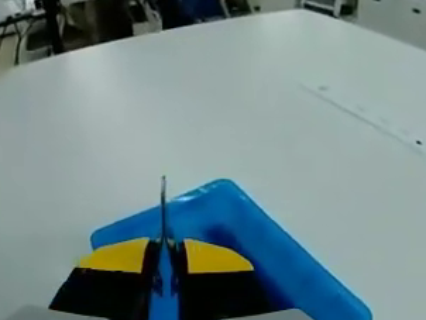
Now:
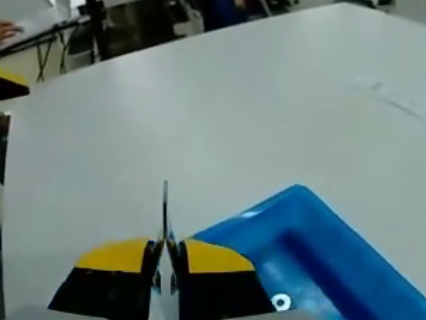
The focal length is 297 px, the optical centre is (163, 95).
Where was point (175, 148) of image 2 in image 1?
[113, 142]
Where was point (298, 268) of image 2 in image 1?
hidden
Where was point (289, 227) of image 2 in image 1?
[217, 221]
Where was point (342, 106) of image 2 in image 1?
[285, 107]
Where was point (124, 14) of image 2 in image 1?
[84, 12]
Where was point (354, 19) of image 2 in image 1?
[316, 26]
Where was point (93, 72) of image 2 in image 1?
[49, 64]
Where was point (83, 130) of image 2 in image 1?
[27, 121]
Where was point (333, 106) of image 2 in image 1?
[277, 107]
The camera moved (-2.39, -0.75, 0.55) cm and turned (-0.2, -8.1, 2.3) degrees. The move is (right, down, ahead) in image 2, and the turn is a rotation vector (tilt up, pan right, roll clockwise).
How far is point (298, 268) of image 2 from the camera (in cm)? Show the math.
Same point in image 1: hidden, so can't triangulate
Estimated depth ≈ 19.5 cm
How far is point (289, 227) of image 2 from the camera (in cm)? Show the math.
Same point in image 1: (217, 221)
Lens distortion: too large to triangulate
Estimated depth ≈ 22.0 cm
